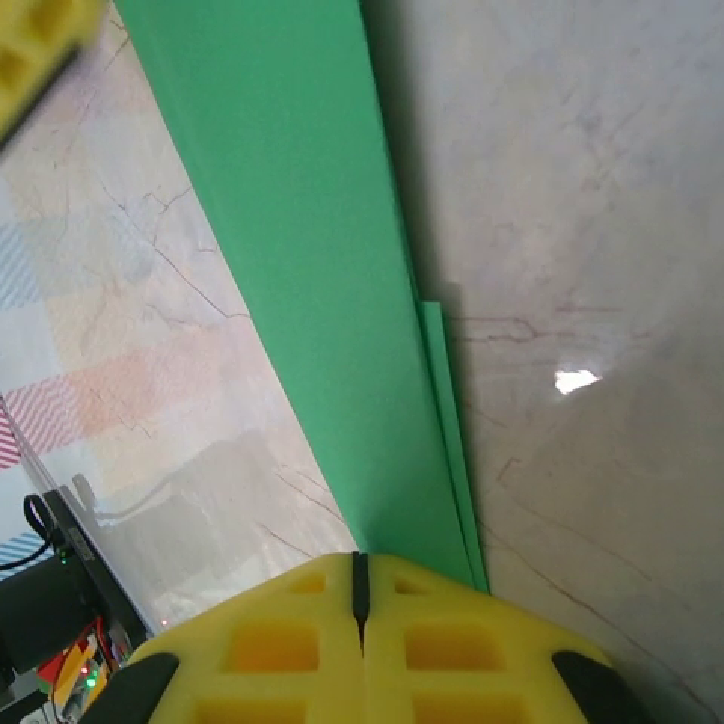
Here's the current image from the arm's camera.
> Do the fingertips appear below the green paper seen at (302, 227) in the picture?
Yes.
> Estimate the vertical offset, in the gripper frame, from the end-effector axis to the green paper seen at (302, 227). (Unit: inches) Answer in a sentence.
For the arm to point straight at the green paper seen at (302, 227), its up/down shift in gripper coordinates is 2.2 inches up.
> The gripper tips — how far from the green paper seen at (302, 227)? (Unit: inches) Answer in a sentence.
The green paper seen at (302, 227) is located 2.2 inches from the end effector's fingertips.
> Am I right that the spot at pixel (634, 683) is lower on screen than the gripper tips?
Yes.
